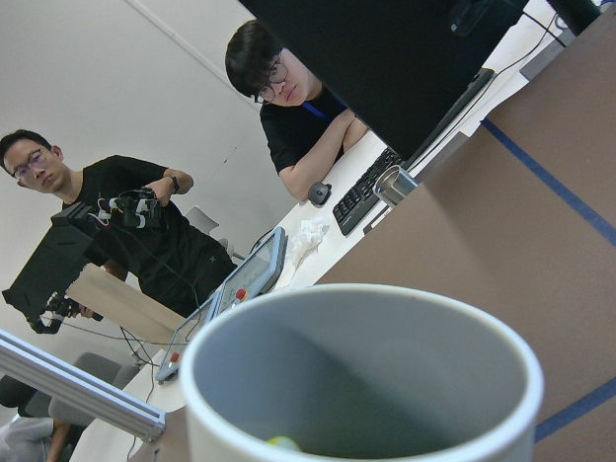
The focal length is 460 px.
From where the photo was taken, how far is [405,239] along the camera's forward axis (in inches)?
23.61

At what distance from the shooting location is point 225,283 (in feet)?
4.682

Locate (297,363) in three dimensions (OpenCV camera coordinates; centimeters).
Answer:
(-0.4, 4.7, 16.0)

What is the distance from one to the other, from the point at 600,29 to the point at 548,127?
149 mm

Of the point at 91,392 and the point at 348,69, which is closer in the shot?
the point at 348,69

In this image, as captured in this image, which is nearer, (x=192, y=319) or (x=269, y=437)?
(x=269, y=437)

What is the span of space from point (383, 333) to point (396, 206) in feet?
1.727

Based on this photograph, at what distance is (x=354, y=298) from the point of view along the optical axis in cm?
15.9

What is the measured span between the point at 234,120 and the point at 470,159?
2.088m

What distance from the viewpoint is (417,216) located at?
610 mm

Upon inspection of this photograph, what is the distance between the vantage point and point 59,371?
0.798 m

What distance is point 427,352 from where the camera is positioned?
150 mm

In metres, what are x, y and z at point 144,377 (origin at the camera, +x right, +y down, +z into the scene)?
(-0.605, 0.543, 1.693)

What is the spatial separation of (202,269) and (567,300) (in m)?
1.611

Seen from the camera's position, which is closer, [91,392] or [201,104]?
[91,392]

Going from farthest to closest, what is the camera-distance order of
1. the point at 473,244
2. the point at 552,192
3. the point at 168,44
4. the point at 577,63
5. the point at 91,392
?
the point at 168,44 → the point at 91,392 → the point at 577,63 → the point at 473,244 → the point at 552,192

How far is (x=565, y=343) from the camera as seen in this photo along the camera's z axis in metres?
0.335

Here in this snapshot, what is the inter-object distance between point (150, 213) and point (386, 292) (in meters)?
1.536

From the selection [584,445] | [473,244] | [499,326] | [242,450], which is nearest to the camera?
[242,450]

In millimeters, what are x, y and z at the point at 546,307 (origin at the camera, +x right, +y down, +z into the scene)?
(191, 61, 366)

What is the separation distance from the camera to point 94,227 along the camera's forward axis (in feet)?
4.637

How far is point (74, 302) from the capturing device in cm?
159.2

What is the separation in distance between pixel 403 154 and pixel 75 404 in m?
0.723
